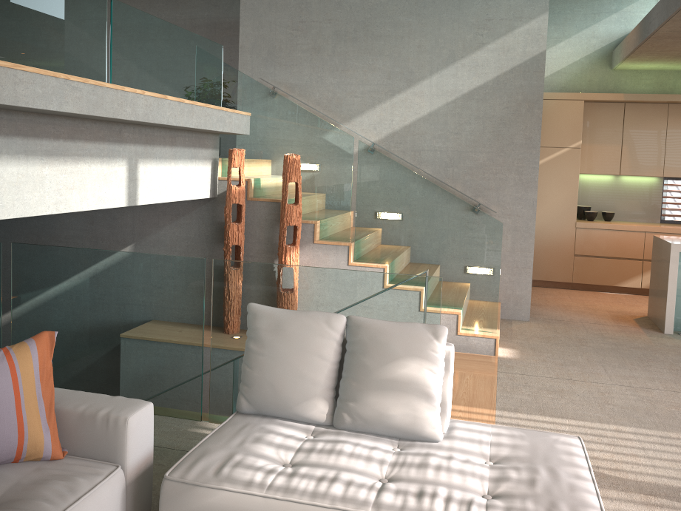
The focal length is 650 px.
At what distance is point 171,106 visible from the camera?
443cm

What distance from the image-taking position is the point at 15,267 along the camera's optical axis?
13.7ft

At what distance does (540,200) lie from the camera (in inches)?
337

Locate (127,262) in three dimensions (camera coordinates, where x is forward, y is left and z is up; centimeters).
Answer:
(396, 128, -4)

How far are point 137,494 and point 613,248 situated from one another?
728 cm

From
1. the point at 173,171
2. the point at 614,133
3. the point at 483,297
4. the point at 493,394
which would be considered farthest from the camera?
the point at 614,133

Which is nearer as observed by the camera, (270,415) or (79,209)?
(270,415)

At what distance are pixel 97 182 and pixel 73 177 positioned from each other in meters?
0.25

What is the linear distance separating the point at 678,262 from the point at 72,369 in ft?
18.0

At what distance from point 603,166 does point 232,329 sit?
6.43 meters

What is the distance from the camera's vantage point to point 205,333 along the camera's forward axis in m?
5.86

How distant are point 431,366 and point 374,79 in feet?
15.2

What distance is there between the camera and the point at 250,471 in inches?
98.7

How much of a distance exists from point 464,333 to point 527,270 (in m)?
1.56

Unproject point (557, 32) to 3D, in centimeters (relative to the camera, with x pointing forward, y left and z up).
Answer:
(880, -300, 308)

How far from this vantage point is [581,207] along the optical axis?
8.83m

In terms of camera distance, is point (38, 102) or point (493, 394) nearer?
point (38, 102)

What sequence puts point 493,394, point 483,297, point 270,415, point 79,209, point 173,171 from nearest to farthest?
point 270,415 → point 79,209 → point 493,394 → point 173,171 → point 483,297

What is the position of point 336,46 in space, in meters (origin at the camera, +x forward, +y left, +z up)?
(6.92, 0.04, 2.25)

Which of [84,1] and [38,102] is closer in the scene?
[38,102]

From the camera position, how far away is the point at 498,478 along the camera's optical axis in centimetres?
256

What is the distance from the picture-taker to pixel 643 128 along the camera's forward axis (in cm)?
835

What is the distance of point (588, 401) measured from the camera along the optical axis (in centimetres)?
454
